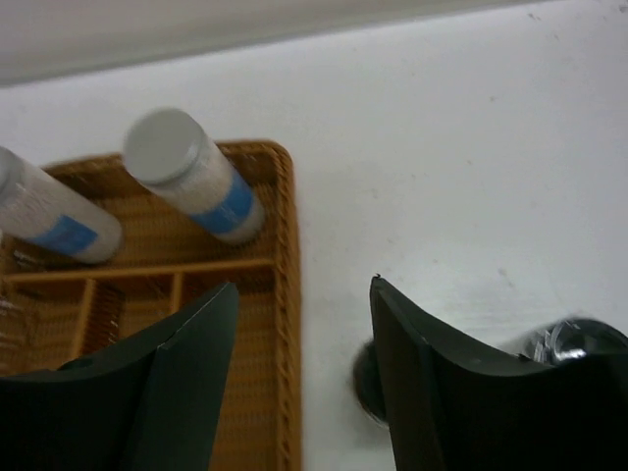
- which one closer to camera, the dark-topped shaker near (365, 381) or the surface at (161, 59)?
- the dark-topped shaker near (365, 381)
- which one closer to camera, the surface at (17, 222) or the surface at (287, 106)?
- the surface at (17, 222)
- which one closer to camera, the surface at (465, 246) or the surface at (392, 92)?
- the surface at (465, 246)
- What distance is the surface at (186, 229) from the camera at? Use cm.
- 41.0 centimetres
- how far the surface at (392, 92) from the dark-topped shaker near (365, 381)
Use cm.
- 34.2 centimetres
